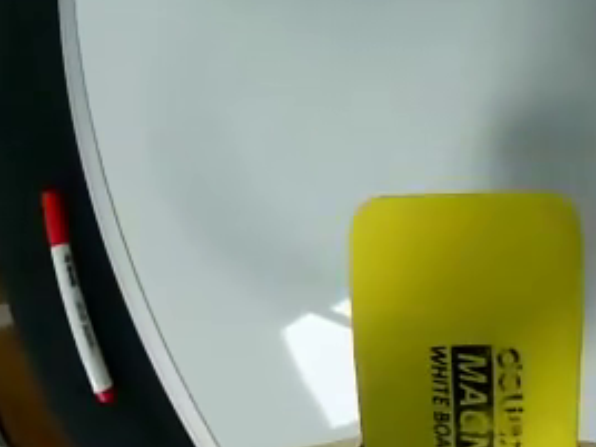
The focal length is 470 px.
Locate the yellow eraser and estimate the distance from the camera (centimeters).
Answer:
[465, 345], 8.3 centimeters

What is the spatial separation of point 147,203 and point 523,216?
228 millimetres

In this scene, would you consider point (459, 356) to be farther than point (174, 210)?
No

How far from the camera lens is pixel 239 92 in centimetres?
24.3

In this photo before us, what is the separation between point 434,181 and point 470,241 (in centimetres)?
12.6

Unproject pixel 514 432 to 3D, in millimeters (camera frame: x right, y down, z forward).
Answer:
(40, 42, 78)

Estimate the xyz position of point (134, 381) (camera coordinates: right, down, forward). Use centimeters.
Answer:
(-11.6, 9.8, 28.8)

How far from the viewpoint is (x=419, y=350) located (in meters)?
0.087

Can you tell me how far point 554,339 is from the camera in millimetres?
78

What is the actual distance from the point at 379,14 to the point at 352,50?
0.072 ft

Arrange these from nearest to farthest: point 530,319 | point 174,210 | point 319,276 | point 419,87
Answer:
point 530,319, point 419,87, point 319,276, point 174,210

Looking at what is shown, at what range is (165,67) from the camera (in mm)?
261

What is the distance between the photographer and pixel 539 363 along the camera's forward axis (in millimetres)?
78

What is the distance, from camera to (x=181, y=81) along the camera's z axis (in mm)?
257

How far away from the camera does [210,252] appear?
0.830 ft

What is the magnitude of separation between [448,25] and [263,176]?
4.57 inches

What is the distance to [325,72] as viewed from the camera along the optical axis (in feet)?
0.735

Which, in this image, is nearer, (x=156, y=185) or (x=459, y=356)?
(x=459, y=356)
